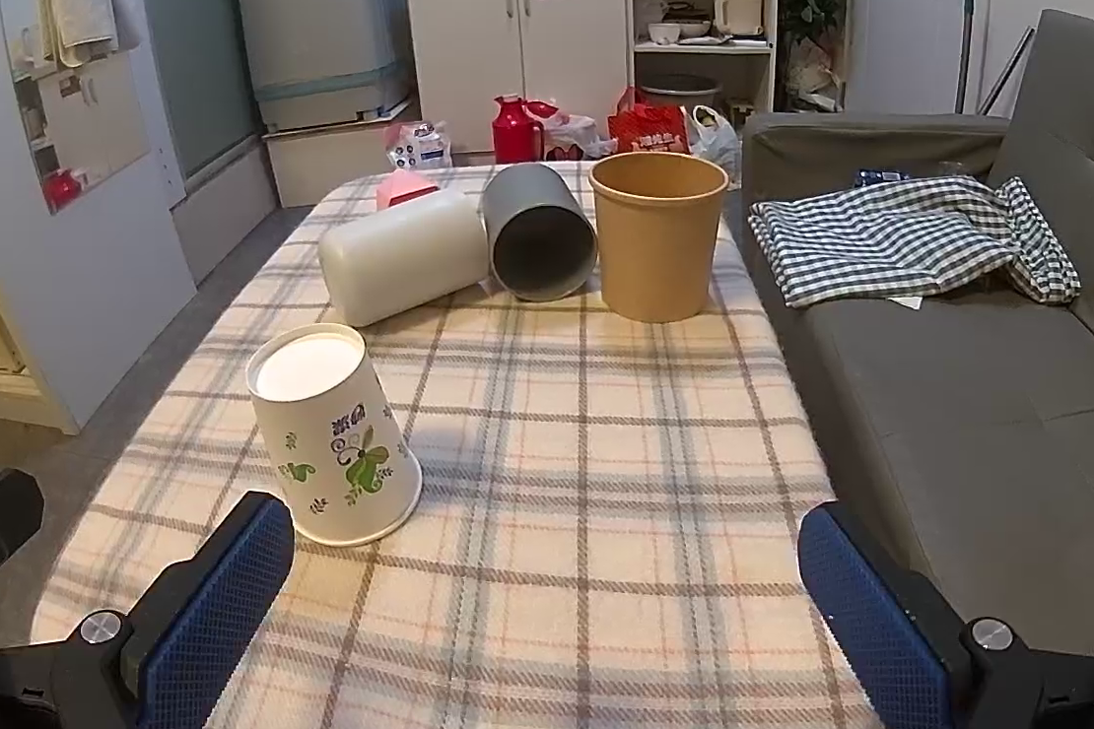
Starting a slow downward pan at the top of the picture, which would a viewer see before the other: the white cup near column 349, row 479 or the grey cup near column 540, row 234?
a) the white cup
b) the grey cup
b
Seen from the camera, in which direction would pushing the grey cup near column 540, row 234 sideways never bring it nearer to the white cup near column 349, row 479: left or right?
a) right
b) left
a
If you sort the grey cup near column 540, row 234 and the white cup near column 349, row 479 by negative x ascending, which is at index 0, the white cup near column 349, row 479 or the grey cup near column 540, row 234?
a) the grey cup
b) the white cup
a
